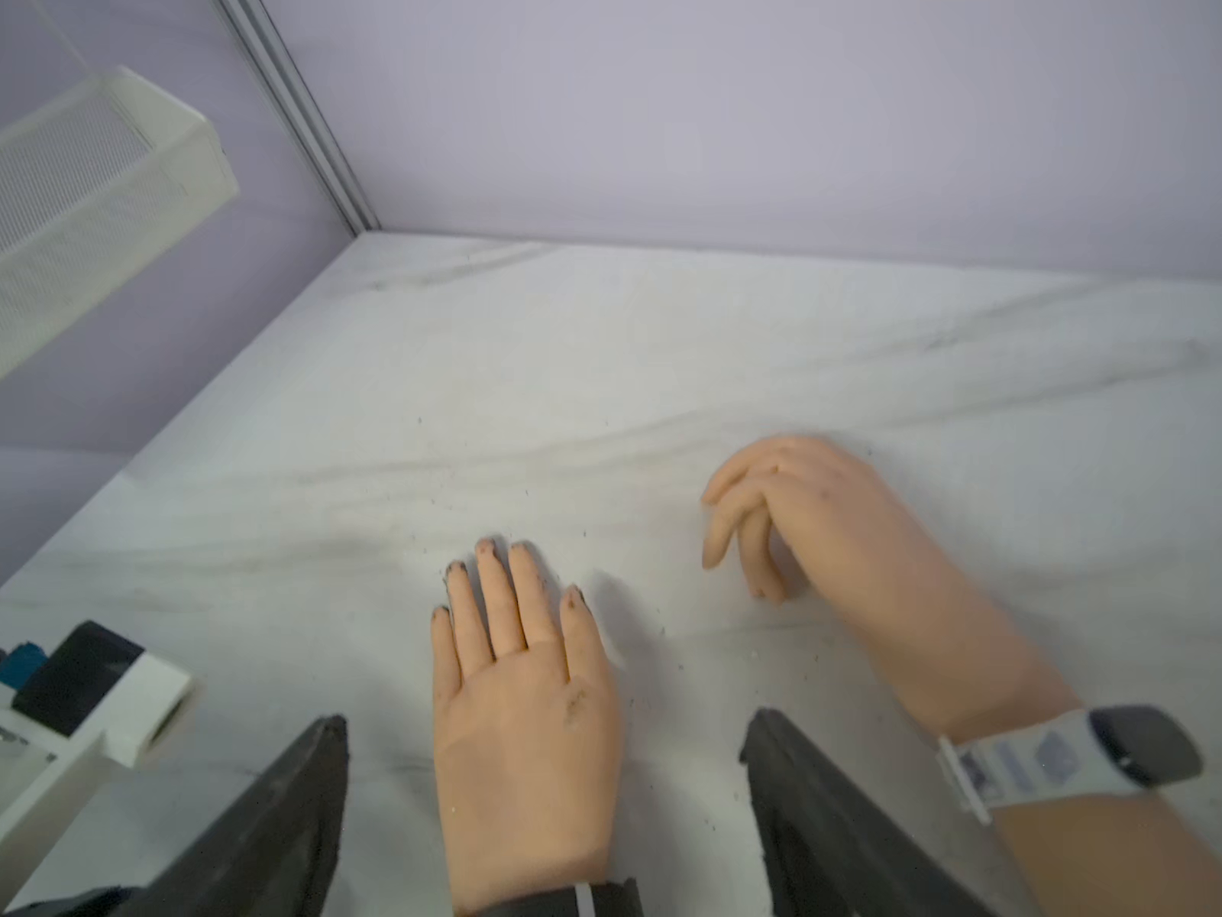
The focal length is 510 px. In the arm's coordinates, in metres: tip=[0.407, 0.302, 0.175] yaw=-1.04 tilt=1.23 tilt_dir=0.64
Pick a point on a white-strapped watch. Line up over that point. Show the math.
White-strapped watch: pixel (1055, 761)
Going straight down, the gripper lands at: (657, 859)
Gap right in the picture ≈ 0.116 m
Gap up in the picture ≈ 0.010 m
Picture right, in the arm's axes = (cos(yaw), sin(yaw)) = (cos(-1.04), sin(-1.04)) = (0.506, -0.862)
Picture up, in the arm's axes = (-sin(yaw), cos(yaw)) = (0.862, 0.506)
Move = gap right × picture right + gap up × picture up = 0.116 × (0.506, -0.862) + 0.010 × (0.862, 0.506) = (0.067, -0.095) m
New position = tip + move = (0.407, 0.302) + (0.067, -0.095) = (0.474, 0.207) m
Length of the move = √(0.067² + (-0.095)²) = 0.116 m
Lined up before moving (within 0.02 m)? 0.116 ≥ 0.02, so no
